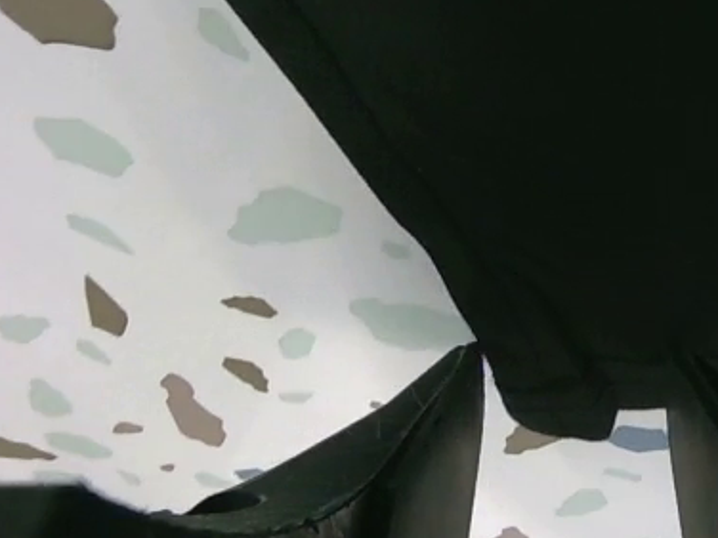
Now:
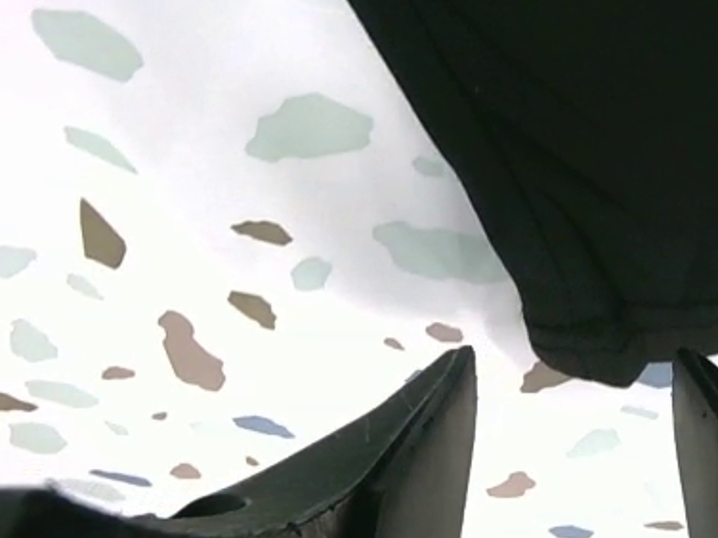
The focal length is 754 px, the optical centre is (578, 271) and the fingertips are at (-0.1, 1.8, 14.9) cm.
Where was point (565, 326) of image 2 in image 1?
[537, 388]
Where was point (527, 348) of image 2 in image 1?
[505, 414]
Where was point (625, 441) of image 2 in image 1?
[612, 502]
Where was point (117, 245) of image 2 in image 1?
[120, 315]
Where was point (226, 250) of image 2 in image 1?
[218, 321]
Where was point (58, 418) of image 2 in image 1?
[76, 467]
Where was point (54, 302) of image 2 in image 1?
[66, 365]
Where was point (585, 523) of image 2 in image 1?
out of view
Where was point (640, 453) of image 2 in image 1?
[628, 513]
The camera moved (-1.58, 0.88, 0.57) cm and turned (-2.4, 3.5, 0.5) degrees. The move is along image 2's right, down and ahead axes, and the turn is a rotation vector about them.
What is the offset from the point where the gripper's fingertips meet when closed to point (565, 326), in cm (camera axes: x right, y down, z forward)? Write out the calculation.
In image 1: (537, 388)
Lens distortion: small
Without the rotation = (537, 388) rotated by (2.4, -3.5, -0.5) degrees = (492, 357)
Shift in x = 492 - 565 = -73 px
Pixels from centre = 492 - 578 = -86 px
Depth = (focal length · move right - pixels from centre · move ahead) / shift = (754 · (-1.58) - (-86) · 0.57) / (-73) = (-1191.32 - (-49.02)) / (-73) = -1142.3 / (-73) = 15.6 cm
Right of the camera = (x - centre x) · depth / focal length = (565 - 578) · 15.6 / 754 = -0.3 cm
Down from the camera = (y - centre y) · depth / focal length = (326 - 271) · 15.6 / 754 = 1.1 cm
Offset = (right, down, depth) - fingertips = (-0.3, 1.1, 15.6) - (-0.1, 1.8, 14.9) = (-0.2, -0.7, 0.7) cm
Between the fingers? maybe
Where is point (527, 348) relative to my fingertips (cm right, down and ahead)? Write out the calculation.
In image 1: (505, 414)
Lens distortion: small
Without the rotation = (505, 414) rotated by (2.4, -3.5, -0.5) degrees = (460, 383)
Shift in x = 460 - 527 = -67 px
Pixels from centre = 460 - 578 = -118 px
Depth = (focal length · move right - pixels from centre · move ahead) / shift = (754 · (-1.58) - (-118) · 0.57) / (-67) = (-1191.32 - (-67.26)) / (-67) = -1124.06 / (-67) = 16.8 cm
Right of the camera = (x - centre x) · depth / focal length = (527 - 578) · 16.8 / 754 = -1.1 cm
Down from the camera = (y - centre y) · depth / focal length = (348 - 271) · 16.8 / 754 = 1.7 cm
Offset = (right, down, depth) - fingertips = (-1.1, 1.7, 16.8) - (-0.1, 1.8, 14.9) = (-1.0, -0.1, 1.9) cm
Between the fingers? maybe
